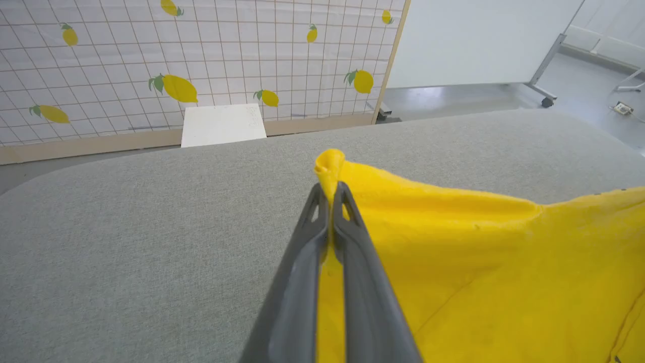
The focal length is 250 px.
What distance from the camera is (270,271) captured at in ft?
0.68

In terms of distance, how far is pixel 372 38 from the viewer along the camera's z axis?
77.4 centimetres

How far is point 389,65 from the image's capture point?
2.828 feet

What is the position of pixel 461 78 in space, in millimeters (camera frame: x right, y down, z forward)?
(730, -491, 1262)

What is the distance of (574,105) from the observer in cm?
147.6

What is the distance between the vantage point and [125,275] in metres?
0.20

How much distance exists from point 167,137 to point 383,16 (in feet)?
2.57

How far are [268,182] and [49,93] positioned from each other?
74.3cm

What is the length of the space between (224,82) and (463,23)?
1.03m

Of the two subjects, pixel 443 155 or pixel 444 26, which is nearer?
pixel 443 155

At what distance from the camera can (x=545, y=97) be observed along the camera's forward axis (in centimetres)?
137.7

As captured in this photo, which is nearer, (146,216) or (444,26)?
(146,216)

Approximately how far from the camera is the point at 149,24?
22.43 inches

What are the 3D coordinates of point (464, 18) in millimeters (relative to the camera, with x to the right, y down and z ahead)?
(615, -662, 1023)

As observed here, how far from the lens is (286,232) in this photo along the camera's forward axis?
235 millimetres
